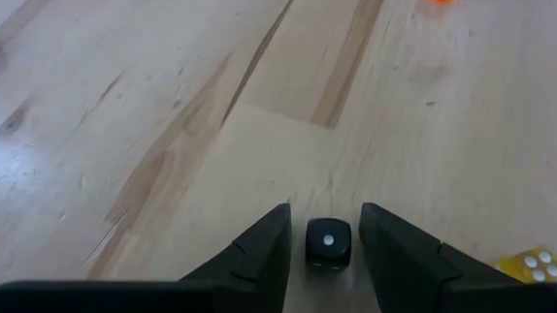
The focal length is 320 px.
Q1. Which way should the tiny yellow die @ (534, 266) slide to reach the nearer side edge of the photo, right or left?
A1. right

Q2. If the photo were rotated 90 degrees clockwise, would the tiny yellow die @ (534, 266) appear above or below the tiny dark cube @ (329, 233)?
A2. below

